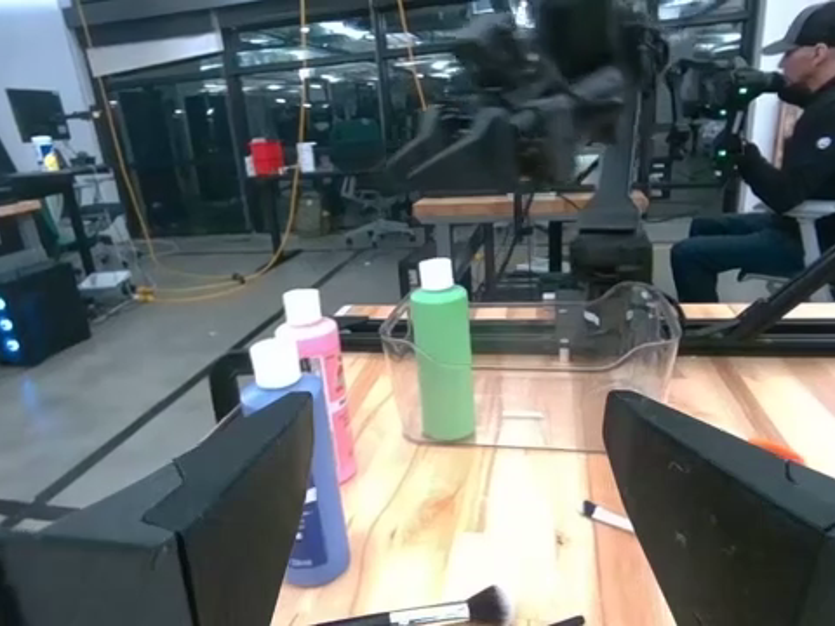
the green bottle at pixel (442, 362) distance (gripper tips): 37.6 centimeters
